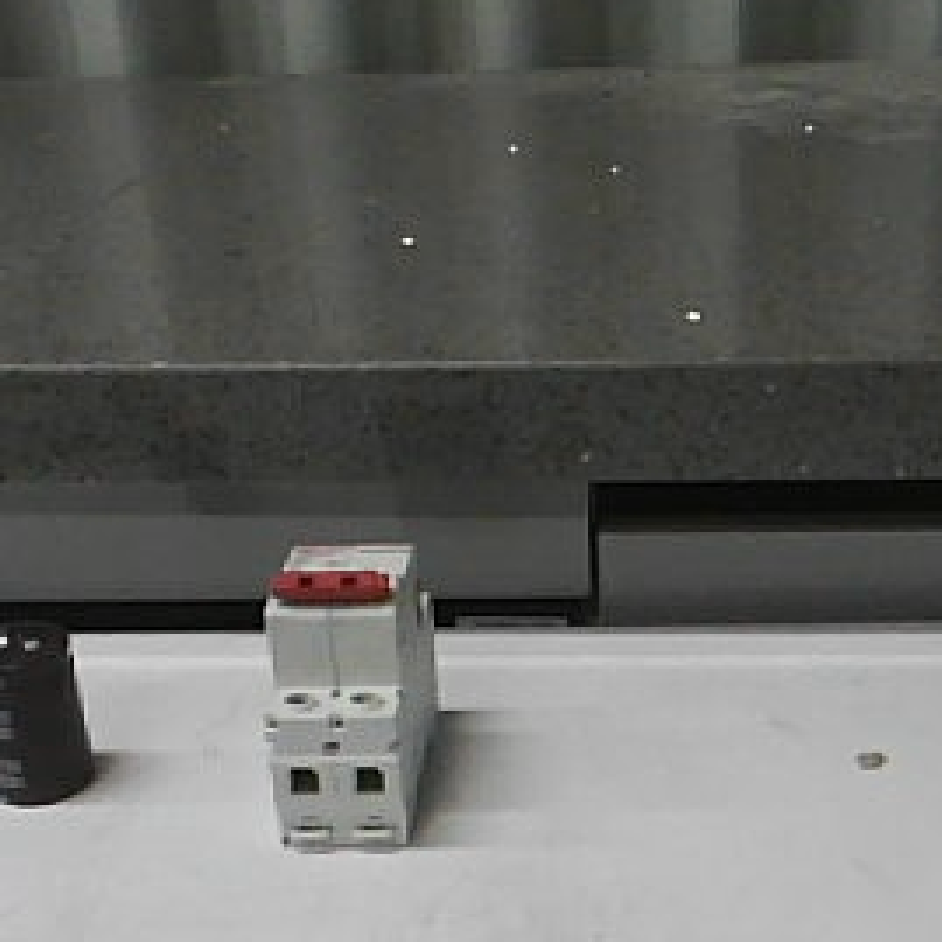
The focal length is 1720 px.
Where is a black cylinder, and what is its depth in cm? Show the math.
Location: (22, 695)
Edges: (8, 623), (44, 802)
Size in pixels = √((44 − 8)² + (802 − 623)²) = 183 px
Real size ≈ 5.2 cm
Distance = focal length × real size / size in pixels = 1720 × 5.2 / 183 = 48.9 cm
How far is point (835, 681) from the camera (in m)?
0.550
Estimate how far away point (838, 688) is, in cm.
54.6
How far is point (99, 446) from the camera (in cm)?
55.5
